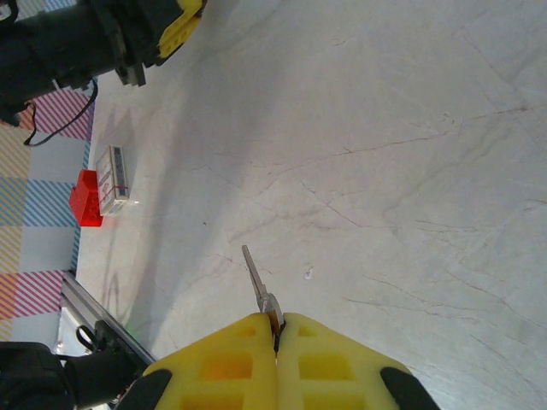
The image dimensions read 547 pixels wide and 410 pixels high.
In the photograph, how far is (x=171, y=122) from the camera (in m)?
0.40

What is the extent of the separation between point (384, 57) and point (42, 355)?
1.474 ft

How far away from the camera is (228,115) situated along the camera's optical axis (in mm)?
323

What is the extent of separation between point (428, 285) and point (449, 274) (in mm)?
13

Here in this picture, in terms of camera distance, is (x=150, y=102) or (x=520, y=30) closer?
(x=520, y=30)

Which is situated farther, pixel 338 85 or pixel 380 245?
pixel 338 85

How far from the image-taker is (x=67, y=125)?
2.035 feet

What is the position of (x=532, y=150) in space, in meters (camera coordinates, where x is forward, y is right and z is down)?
(0.159, 0.126, -0.027)

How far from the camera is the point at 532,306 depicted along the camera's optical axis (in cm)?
15.5

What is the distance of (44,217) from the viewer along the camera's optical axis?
629 millimetres

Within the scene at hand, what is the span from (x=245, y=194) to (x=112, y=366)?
0.963 feet

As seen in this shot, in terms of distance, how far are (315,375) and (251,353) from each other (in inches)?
0.60

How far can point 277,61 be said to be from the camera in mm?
282

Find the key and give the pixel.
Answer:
(255,277)

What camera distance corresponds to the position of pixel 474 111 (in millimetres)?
177

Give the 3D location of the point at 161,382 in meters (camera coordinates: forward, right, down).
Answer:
(0.060, -0.020, 0.032)

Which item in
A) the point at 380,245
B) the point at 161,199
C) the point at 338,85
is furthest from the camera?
the point at 161,199

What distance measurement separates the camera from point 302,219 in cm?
25.4
